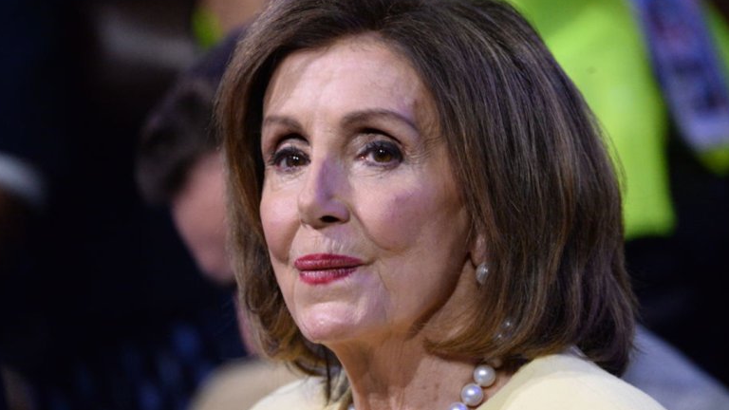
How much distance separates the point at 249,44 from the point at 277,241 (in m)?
0.28

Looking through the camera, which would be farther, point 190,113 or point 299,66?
point 190,113

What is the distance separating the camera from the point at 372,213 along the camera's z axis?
3059mm

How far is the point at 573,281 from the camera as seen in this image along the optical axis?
125 inches

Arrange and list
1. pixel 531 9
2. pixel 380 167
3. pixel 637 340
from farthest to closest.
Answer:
pixel 531 9 → pixel 637 340 → pixel 380 167

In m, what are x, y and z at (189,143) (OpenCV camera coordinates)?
(-0.35, -0.12, 5.50)

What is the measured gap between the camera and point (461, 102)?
3086mm

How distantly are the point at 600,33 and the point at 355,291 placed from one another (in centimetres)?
210

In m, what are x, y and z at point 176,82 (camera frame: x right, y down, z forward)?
(-0.42, -0.27, 6.14)

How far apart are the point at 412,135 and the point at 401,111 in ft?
0.10

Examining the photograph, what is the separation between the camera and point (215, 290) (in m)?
6.78

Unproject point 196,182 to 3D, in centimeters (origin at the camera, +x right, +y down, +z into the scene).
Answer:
(-34, -5, 558)

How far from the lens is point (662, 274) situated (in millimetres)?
5191

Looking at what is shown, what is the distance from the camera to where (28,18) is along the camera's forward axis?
6.52 m

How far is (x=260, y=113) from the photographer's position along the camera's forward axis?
3.45m

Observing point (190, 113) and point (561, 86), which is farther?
point (190, 113)

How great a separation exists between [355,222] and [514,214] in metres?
0.18

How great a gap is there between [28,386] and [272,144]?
3167 millimetres

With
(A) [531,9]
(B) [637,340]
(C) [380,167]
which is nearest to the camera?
(C) [380,167]

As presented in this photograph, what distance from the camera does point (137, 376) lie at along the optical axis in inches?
265

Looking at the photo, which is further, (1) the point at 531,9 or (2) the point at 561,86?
(1) the point at 531,9

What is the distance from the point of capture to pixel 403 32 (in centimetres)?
316

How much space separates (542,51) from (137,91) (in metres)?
3.53
